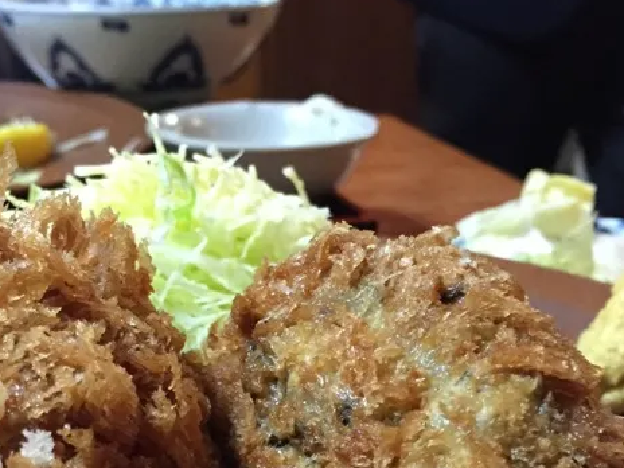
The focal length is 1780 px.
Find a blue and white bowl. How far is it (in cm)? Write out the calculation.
Pixel: (137, 35)
Endpoints: (0, 27), (266, 35)
Size in pixels = sqrt((266 - 0)^2 + (35 - 27)^2) = 266 px
Real size ≈ 10.4 cm
Depth = focal length * real size / size in pixels = 1780 * 10.4 / 266 = 69.6 cm
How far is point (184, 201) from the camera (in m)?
0.519
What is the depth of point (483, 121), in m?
0.910
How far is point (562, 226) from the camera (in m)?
0.595
